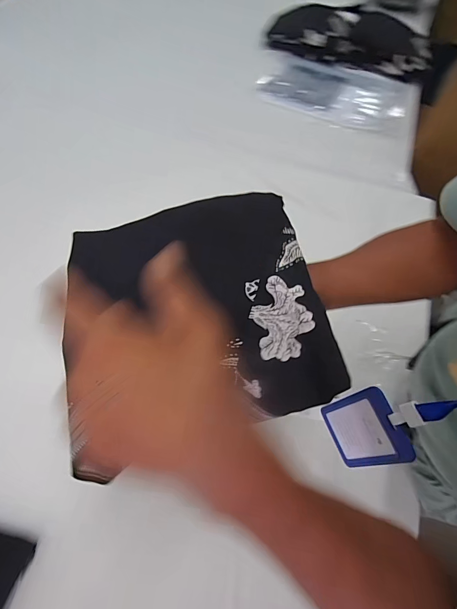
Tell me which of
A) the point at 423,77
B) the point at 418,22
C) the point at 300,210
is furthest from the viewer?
the point at 418,22

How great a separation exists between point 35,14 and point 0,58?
0.264 meters

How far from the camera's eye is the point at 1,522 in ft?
1.407

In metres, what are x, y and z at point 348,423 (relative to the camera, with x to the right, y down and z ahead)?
(0.128, 0.127, 0.350)

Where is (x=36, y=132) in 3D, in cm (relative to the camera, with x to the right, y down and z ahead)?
(-81.7, -73.4, 140.3)

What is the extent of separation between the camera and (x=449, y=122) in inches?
33.02

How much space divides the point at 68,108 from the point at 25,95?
0.524 feet

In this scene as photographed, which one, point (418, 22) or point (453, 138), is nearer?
point (453, 138)

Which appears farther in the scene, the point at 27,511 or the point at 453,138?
the point at 453,138

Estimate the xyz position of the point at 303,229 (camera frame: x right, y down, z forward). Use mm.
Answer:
(181, -179, 791)

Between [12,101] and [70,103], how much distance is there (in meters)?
0.221

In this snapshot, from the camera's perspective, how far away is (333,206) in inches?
31.36

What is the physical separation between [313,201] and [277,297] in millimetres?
583

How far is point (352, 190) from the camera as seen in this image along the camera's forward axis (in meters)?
0.813

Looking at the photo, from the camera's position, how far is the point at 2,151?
1342mm

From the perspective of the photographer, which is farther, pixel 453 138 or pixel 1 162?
pixel 1 162

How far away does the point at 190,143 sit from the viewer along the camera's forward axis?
1.453 meters

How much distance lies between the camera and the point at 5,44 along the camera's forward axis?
1202 mm

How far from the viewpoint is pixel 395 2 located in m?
1.351

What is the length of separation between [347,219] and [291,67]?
0.661 metres

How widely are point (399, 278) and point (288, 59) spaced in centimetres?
108.0

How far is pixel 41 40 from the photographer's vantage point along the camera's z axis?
52.57 inches

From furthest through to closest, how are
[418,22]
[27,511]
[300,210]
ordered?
[418,22] → [300,210] → [27,511]
